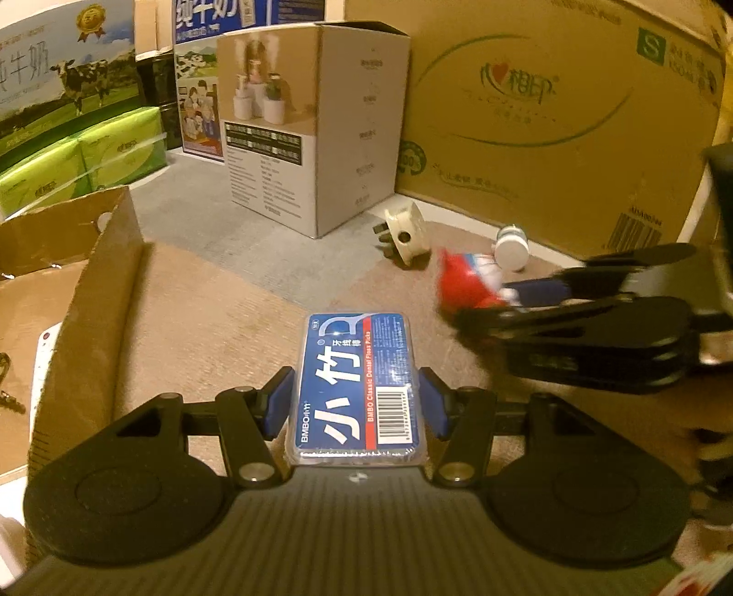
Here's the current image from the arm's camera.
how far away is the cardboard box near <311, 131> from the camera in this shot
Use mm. Somewhere near 231 millimeters.
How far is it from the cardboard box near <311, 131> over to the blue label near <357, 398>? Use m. Somewhere around 0.192 meters.
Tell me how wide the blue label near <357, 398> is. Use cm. Best guess: 4.5 centimeters.
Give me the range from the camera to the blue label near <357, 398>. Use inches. Roughly 5.0 inches.
